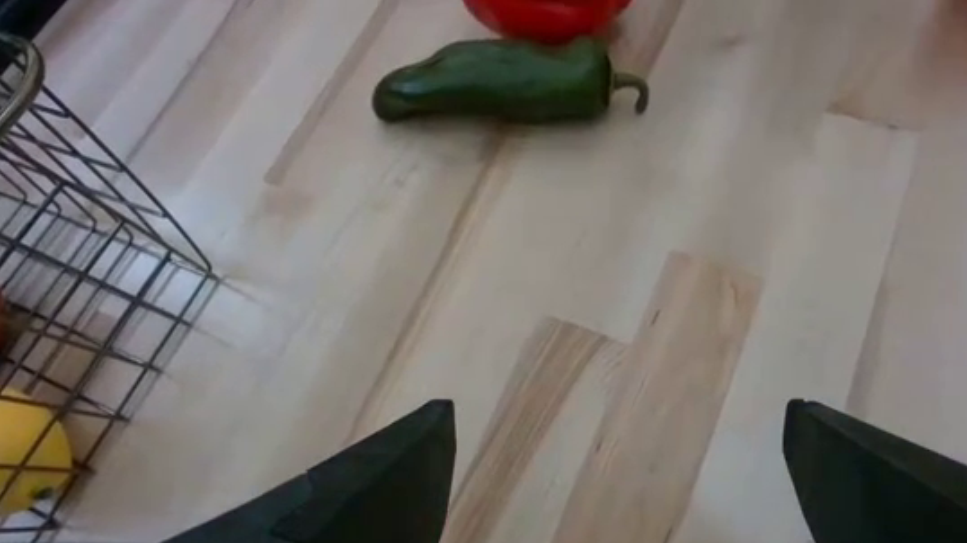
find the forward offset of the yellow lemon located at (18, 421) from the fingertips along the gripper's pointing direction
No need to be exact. Roughly 11 centimeters ahead of the tips.
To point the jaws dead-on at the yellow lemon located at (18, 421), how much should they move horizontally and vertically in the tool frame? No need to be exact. It's 24 centimeters left and 7 centimeters down.
